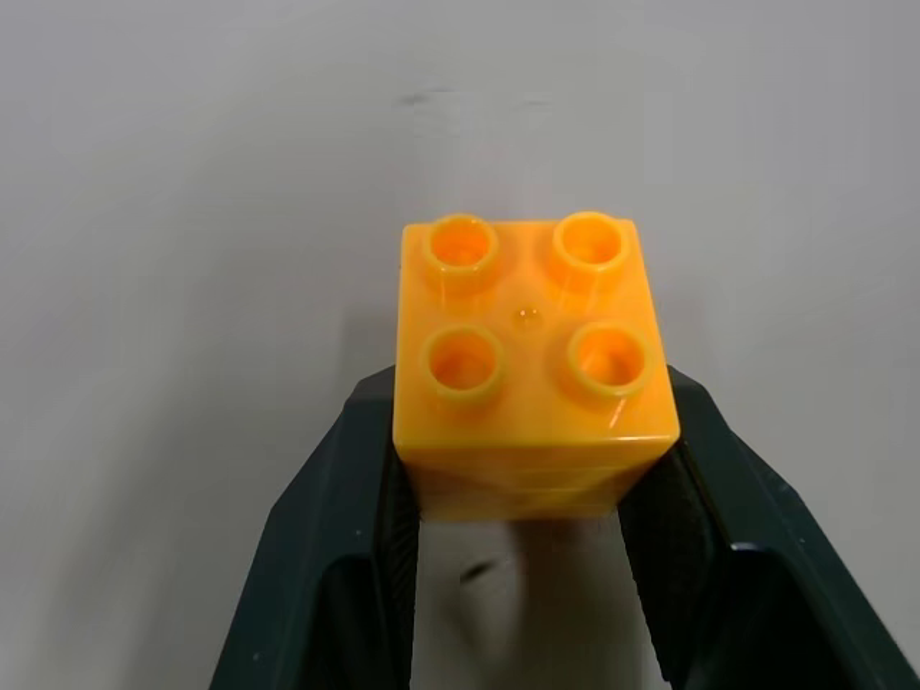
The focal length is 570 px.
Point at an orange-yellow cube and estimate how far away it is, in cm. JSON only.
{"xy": [535, 410], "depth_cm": 6.7}
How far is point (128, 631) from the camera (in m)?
0.088
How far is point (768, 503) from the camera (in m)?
0.061
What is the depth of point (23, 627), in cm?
8.8
